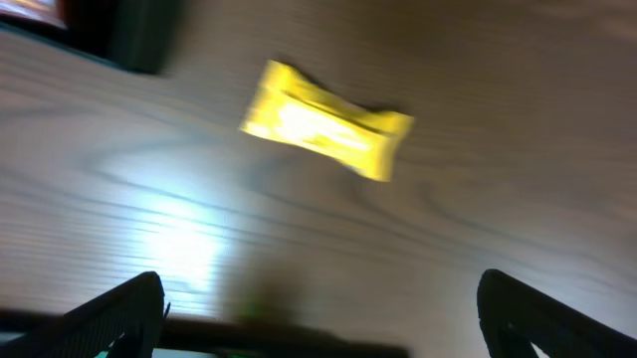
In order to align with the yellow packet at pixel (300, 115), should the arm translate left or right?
left
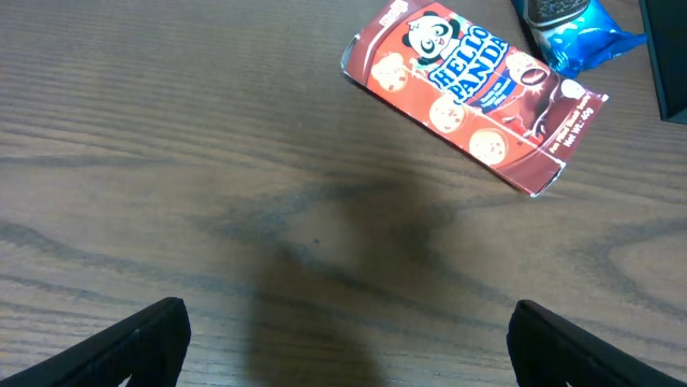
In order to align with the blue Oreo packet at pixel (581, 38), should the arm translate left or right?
right
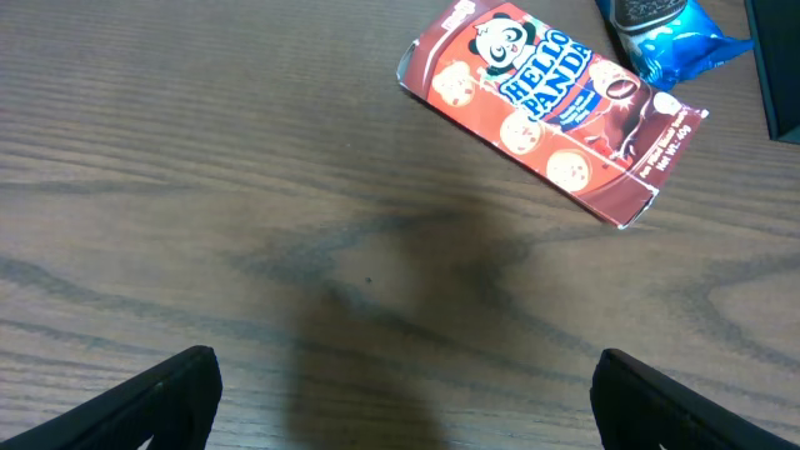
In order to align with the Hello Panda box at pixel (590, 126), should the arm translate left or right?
right
